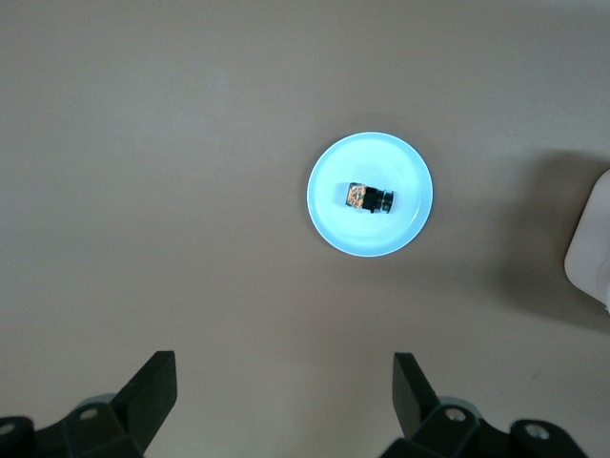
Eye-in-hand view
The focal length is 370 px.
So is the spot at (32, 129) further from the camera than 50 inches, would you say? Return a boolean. False
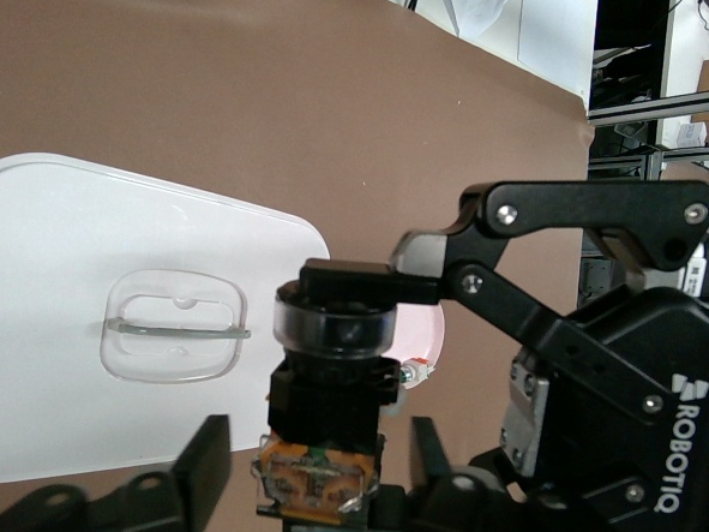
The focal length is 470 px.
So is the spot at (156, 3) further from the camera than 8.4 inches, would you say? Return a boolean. True
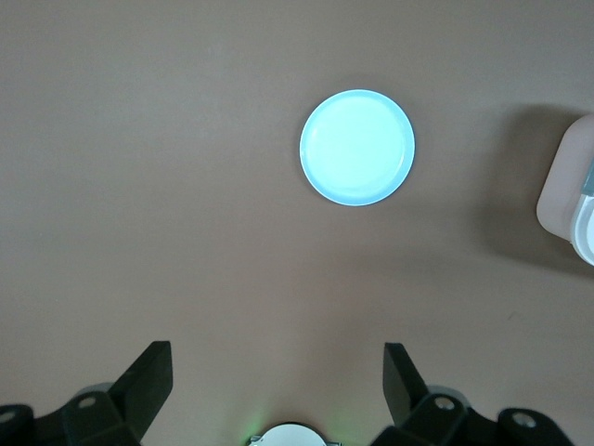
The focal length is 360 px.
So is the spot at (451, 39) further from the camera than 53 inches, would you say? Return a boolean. False
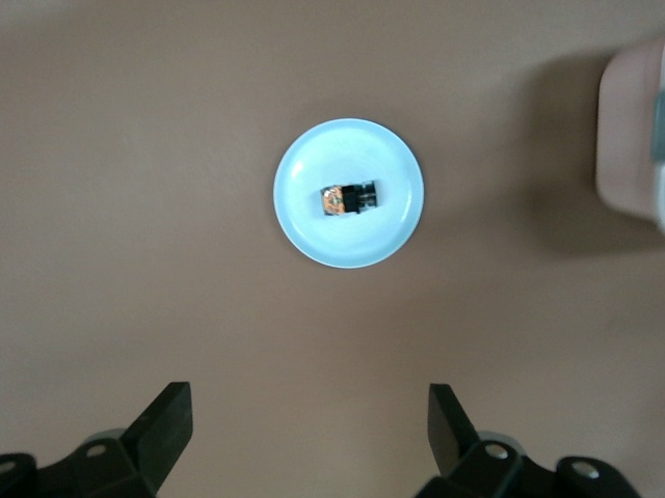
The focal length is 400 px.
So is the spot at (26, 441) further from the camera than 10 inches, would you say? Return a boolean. True
